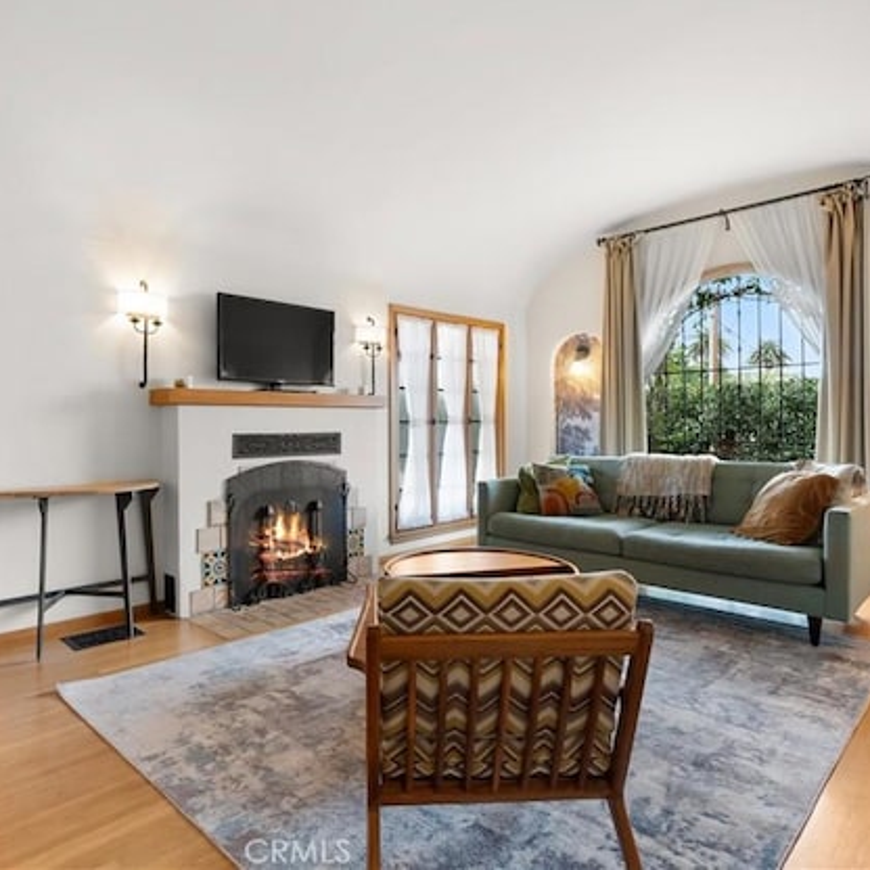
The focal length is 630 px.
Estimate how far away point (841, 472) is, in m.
3.247
